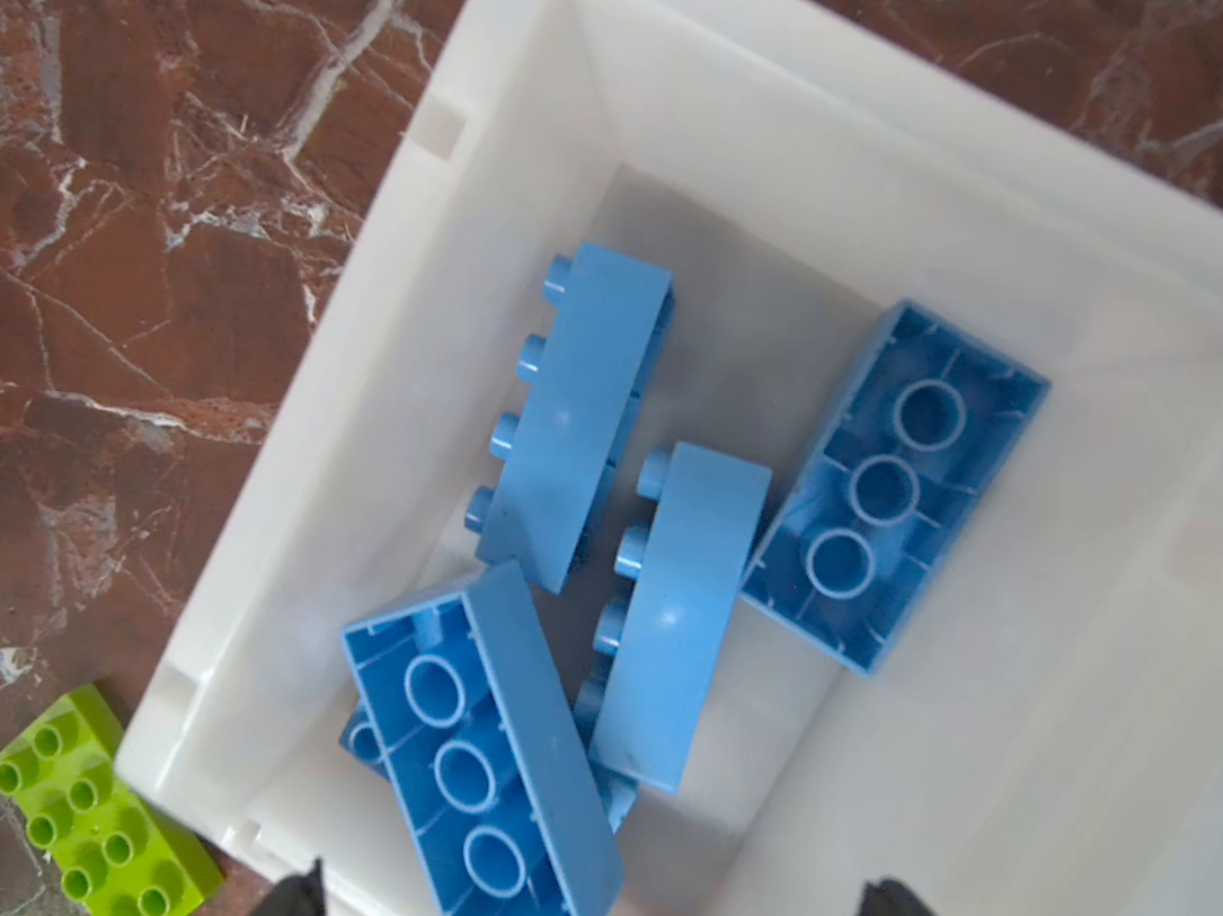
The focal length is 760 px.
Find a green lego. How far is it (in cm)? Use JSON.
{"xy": [138, 870], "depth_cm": 20.3}
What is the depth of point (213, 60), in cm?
19.6
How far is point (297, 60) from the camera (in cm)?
19.2
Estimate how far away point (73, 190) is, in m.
0.204
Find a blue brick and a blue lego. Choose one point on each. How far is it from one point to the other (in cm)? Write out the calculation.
Blue brick: at (453, 667), depth ≈ 13.8 cm
Blue lego: at (935, 405), depth ≈ 14.9 cm
Offset in the image plane ≈ 10.3 cm
Depth offset = 14.9 - 13.8 = 1.1 cm
Straight-line distance = √(offset in the image plane² + depth offset²) = √(10.3² + 1.1²) = 10.4 cm
